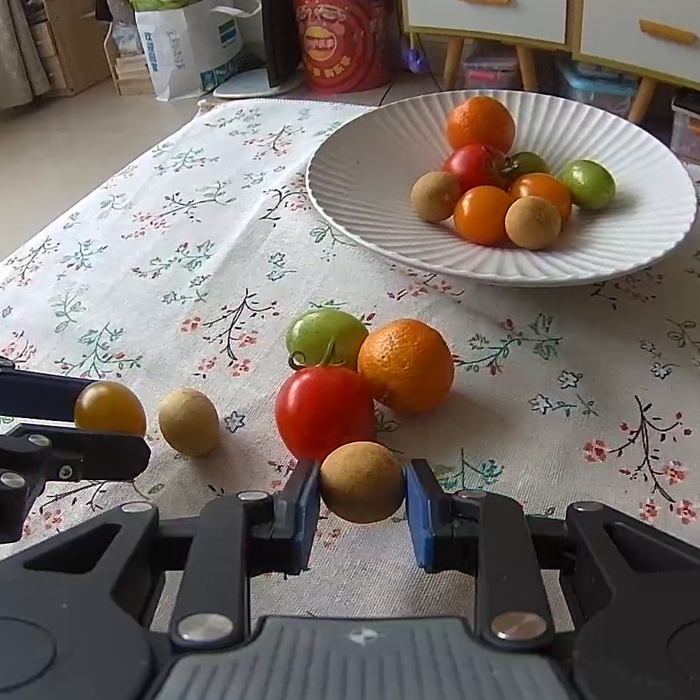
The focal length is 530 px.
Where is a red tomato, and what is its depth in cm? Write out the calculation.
Position in the image: (323, 409)
Edge pixels: (277, 425), (371, 394)
Size in the image = sqrt((371 - 277)^2 + (425 - 394)^2) = 99 px
Real size: about 3.5 cm
Distance from the camera = focal length * real size / size in the image = 530 * 3.5 / 99 = 18.7 cm
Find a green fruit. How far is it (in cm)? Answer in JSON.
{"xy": [589, 184], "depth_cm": 24.5}
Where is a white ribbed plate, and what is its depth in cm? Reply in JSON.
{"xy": [363, 174], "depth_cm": 28.5}
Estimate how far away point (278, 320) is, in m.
0.253
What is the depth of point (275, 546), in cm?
9.2
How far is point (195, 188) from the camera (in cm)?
35.5
